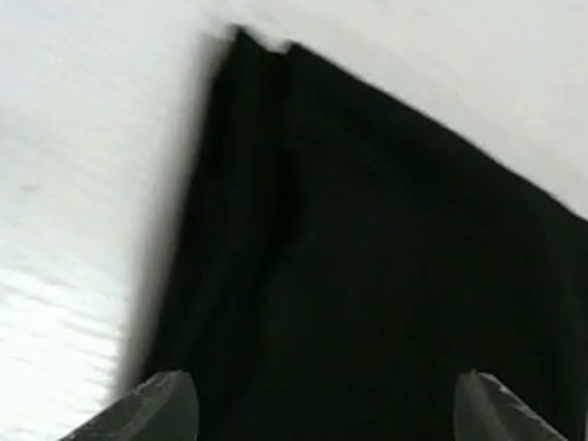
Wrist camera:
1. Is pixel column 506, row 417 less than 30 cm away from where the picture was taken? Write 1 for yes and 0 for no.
1
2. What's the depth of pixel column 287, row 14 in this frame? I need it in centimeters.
approx. 33.5 cm
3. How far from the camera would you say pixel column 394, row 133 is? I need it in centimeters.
approx. 33.1 cm
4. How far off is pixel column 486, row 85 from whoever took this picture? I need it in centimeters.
approx. 41.0 cm
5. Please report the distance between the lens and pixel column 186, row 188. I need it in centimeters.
approx. 28.9 cm
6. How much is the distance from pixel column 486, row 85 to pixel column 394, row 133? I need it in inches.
approx. 3.9 in
